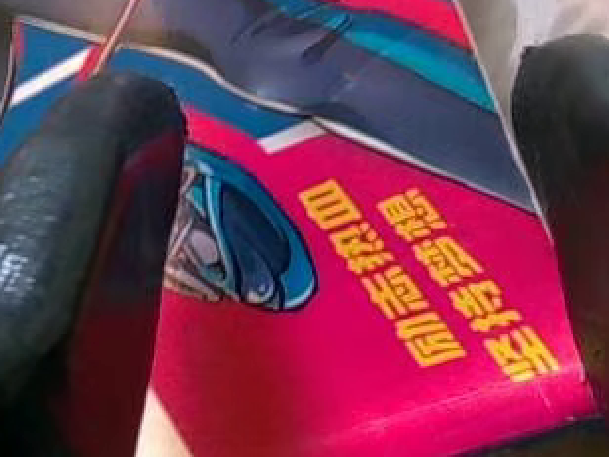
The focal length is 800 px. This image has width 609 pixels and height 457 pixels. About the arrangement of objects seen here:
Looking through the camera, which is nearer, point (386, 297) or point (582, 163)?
point (582, 163)

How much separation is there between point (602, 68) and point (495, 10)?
35mm

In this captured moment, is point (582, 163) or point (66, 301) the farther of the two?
point (582, 163)

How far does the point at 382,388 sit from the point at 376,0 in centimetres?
5.5

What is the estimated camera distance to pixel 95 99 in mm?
86

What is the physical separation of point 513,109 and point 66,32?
7.9cm

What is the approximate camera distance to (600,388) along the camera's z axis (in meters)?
0.09

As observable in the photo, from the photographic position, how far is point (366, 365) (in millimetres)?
102

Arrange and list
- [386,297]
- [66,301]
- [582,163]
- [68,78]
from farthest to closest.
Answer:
1. [68,78]
2. [386,297]
3. [582,163]
4. [66,301]

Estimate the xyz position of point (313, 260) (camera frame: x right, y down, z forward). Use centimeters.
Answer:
(0.1, 0.4, 10.8)

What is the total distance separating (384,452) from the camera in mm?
99

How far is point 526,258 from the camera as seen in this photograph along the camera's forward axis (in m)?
0.10

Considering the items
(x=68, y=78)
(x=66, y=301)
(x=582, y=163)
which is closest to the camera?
(x=66, y=301)

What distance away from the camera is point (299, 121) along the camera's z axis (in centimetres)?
11.7

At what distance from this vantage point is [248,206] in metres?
0.12

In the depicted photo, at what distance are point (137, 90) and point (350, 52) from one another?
0.114 ft

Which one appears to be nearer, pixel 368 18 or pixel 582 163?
pixel 582 163

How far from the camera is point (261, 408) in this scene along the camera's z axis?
0.11 m

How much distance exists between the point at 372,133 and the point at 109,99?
0.131 ft

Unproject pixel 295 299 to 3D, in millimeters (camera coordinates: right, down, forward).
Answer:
(-1, 9, 108)

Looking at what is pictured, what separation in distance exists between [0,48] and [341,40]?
0.07 metres

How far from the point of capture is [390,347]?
0.333 feet

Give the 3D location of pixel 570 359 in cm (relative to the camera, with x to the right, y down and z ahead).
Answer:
(3.1, 1.5, 9.3)
